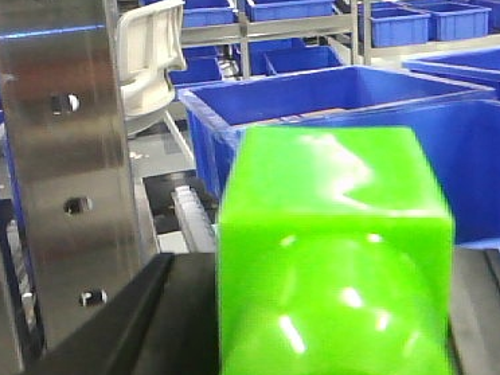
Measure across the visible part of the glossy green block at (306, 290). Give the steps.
Physical size ≈ 3.0 cm
Opposite edges: (217, 290), (449, 290)
Size in pixels = 449 − 217 = 232 px
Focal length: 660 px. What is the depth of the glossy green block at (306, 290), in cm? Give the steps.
Depth = focal length × physical size ÷ size in pixels = 660 × 3.0 ÷ 232 = 8.5 cm
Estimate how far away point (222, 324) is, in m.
0.09
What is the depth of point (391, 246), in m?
0.08
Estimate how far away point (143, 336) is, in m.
0.09
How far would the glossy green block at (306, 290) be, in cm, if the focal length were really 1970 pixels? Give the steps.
Depth = focal length × physical size ÷ size in pixels = 1970 × 3.0 ÷ 232 = 25.5 cm
